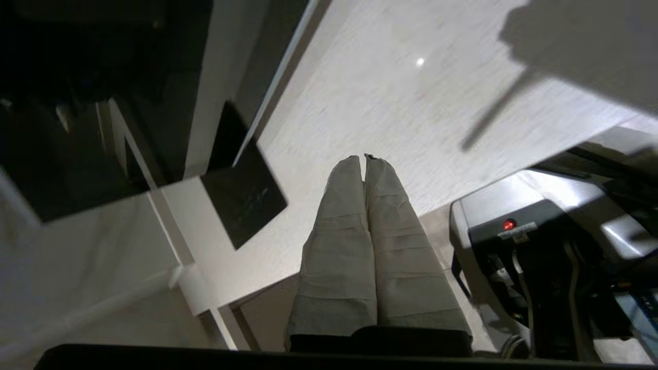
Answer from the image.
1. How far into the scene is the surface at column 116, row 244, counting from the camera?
roughly 107.5 cm
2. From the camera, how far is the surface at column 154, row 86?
roughly 27.4 cm
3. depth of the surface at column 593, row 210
roughly 73.5 cm
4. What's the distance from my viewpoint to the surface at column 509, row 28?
roughly 21.4 cm
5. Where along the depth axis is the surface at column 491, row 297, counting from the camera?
roughly 102.4 cm
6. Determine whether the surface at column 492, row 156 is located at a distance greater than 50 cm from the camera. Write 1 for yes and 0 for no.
0
